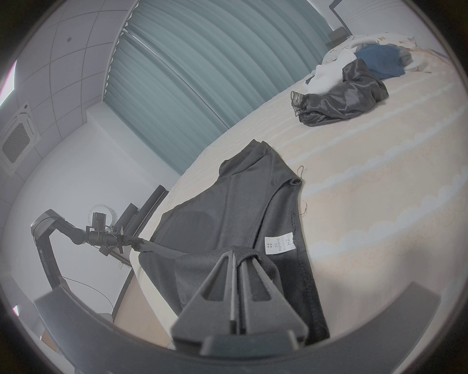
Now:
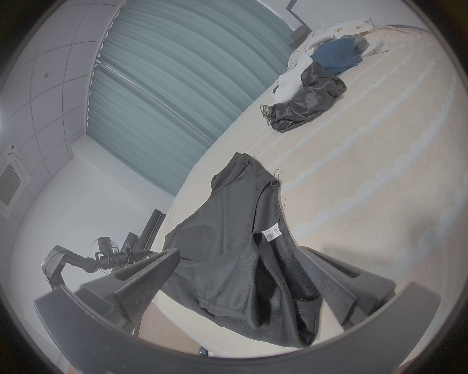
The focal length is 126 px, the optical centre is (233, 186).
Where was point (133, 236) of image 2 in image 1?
[134, 208]
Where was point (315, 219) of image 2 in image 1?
[342, 239]
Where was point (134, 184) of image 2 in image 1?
[144, 157]
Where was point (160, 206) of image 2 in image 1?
[165, 183]
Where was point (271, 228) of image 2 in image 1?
[281, 237]
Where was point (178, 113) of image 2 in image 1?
[199, 92]
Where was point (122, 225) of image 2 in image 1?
[125, 196]
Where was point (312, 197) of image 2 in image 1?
[342, 210]
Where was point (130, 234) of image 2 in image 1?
[131, 205]
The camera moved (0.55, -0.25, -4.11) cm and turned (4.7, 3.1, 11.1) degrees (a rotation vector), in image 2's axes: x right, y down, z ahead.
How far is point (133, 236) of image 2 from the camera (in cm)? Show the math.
Match in image 1: (134, 208)
Lens distortion: too large to triangulate
Estimated depth: about 174.5 cm
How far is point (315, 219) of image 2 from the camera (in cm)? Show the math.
Match in image 1: (342, 239)
Lens distortion: too large to triangulate
Estimated depth: about 12.8 cm
